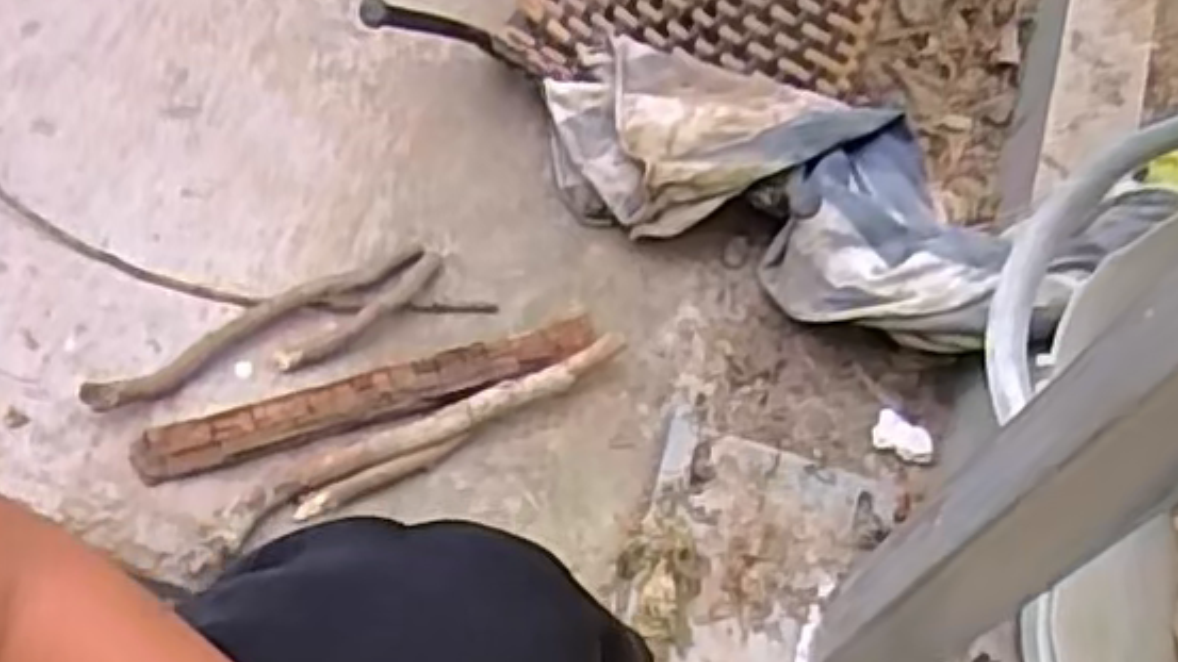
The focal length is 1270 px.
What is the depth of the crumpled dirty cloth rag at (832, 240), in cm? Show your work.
Opposite edges: (550, 133), (1003, 257)
Real span ~ 37.0 cm
Span in the image = sqrt((1003 - 550)**2 + (257 - 133)**2) = 470 px
Depth = focal length * real span / span in the image = 1270 * 37.0 / 470 = 100.0 cm
